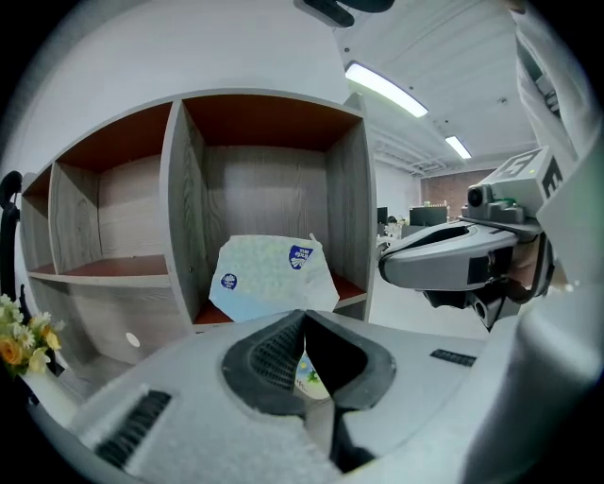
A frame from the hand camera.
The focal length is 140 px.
The spot at pixel column 389, row 129 has a depth from the camera of 80in.
The distance from the camera to the spot at pixel column 336, row 183 is 10in.
In this image, the depth of the spot at pixel column 330, row 210 is roughly 11in.
Measured in 3D, the distance from the spot at pixel column 235, row 144 to the spot at pixel column 336, row 183 is 8in.
The camera sees the spot at pixel column 327, row 210 at a depth of 12in.
A string stretched from the spot at pixel column 330, row 210 to the spot at pixel column 389, row 129 would measure 122in.
